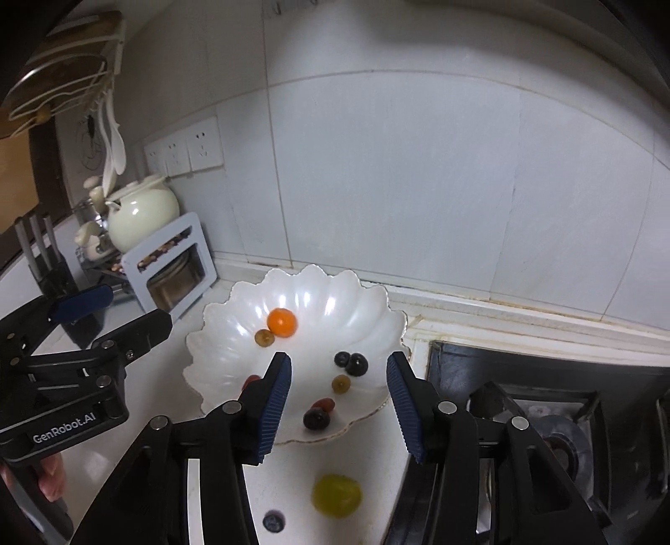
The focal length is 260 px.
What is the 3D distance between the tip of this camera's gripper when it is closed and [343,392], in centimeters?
18.6

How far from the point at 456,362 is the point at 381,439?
5.86 inches

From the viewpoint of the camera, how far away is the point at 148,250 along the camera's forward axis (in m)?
0.33

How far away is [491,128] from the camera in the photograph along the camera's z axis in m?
0.22

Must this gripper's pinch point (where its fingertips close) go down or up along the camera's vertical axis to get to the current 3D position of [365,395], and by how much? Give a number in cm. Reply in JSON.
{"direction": "down", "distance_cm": 8.7}

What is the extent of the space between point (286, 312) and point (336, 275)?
0.10 meters

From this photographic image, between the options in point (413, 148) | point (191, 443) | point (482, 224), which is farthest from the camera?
point (482, 224)

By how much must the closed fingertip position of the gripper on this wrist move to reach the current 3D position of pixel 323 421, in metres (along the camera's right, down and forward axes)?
(-0.017, 0.100, 0.111)

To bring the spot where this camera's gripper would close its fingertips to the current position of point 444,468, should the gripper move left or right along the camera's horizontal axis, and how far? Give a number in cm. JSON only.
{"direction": "right", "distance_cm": 2.6}

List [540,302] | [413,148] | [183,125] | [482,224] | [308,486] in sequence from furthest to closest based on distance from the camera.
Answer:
[183,125], [540,302], [482,224], [413,148], [308,486]

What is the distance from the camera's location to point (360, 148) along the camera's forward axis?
297 mm

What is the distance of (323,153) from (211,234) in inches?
12.05

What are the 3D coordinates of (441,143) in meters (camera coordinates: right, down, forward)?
(0.124, -0.173, 0.257)

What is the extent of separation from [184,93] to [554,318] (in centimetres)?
74.7

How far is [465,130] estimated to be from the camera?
236 millimetres

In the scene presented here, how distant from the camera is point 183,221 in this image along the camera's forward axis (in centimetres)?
39.6

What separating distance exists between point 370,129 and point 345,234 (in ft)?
0.52

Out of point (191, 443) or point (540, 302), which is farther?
point (540, 302)

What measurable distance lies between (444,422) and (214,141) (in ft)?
1.54

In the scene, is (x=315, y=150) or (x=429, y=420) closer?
(x=429, y=420)

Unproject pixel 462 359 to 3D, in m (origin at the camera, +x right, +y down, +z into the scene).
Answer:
(0.173, 0.100, 0.322)

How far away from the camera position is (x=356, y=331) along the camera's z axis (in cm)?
37.0

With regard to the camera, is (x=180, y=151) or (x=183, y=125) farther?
(x=180, y=151)

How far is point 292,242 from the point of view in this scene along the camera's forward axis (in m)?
0.43

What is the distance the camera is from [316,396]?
296mm

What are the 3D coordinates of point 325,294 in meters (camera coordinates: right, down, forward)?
(-0.020, 0.010, 0.403)

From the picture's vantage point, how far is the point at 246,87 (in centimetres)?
28.0
